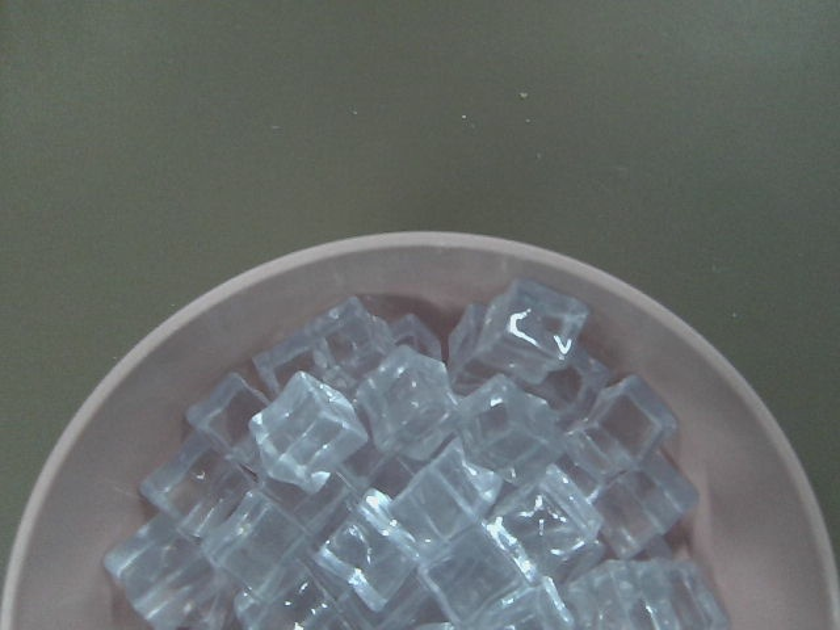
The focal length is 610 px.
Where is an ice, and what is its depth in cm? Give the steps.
Location: (307, 432)
Edge pixels: (266, 472), (343, 395)
Size in pixels = √((343 − 266)² + (472 − 395)²) = 109 px
True size ≈ 3.3 cm
Distance from the camera = focal length × true size ÷ size in pixels = 610 × 3.3 ÷ 109 = 18.5 cm
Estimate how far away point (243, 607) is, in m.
0.185
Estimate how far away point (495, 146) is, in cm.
24.1
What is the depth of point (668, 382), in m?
0.173
